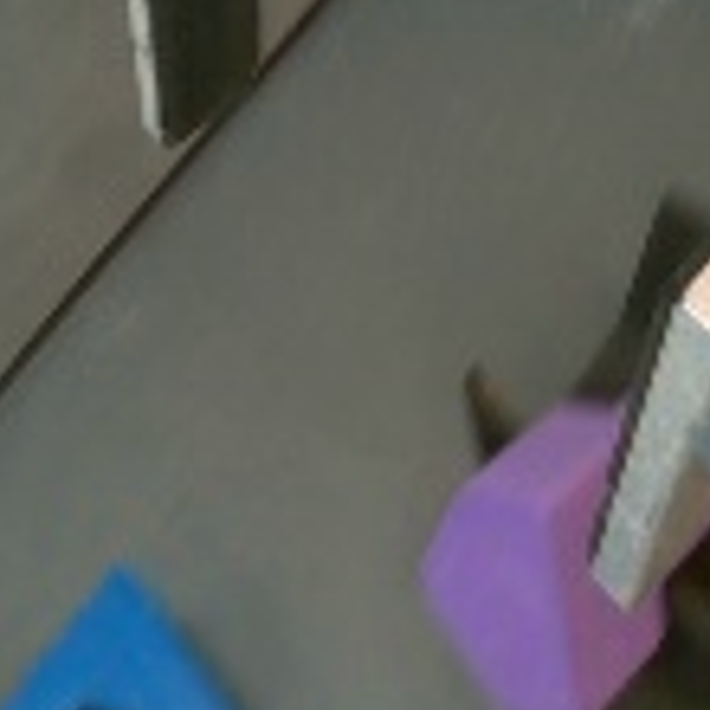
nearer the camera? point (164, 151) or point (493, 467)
point (493, 467)
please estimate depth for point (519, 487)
249 mm
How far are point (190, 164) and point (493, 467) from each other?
275 mm
